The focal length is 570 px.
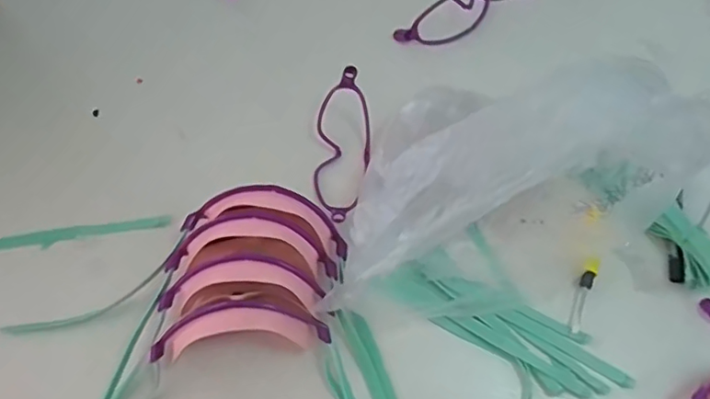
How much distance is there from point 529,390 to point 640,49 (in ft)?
1.488

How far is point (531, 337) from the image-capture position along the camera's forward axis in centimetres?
54.4

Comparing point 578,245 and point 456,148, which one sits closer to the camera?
point 456,148

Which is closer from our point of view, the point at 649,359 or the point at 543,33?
the point at 649,359

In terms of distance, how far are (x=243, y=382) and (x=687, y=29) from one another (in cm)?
67.6

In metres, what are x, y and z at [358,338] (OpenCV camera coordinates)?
(0.003, 0.127, 0.523)

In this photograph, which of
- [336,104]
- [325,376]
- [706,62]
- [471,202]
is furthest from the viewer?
[706,62]

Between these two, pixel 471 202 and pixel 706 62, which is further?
pixel 706 62

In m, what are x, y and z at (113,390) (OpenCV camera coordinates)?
(-0.211, 0.167, 0.502)

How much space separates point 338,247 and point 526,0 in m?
0.431

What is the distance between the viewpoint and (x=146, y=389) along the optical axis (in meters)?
0.520

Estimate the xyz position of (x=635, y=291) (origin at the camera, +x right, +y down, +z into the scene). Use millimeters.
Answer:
(279, 92, 572)

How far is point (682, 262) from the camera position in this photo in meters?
0.575

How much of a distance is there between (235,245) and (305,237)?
0.212ft

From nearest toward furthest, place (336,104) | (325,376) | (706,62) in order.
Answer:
(325,376) → (336,104) → (706,62)

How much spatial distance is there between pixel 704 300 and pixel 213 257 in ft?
1.567

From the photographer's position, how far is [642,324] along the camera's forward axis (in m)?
0.560

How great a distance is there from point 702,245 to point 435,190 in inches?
12.07

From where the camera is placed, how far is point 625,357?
1.791 feet

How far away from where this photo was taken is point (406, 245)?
42.1cm

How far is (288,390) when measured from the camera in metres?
0.529

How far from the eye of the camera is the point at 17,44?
80.0 centimetres

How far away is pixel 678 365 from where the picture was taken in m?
0.545
